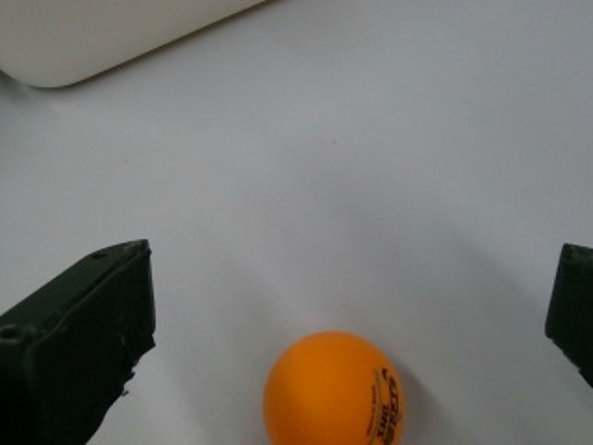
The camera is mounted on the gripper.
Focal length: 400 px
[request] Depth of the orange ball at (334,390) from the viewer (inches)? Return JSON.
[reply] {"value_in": 4.0}
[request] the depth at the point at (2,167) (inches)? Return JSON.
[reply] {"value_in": 8.2}
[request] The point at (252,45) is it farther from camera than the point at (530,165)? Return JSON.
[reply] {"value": true}
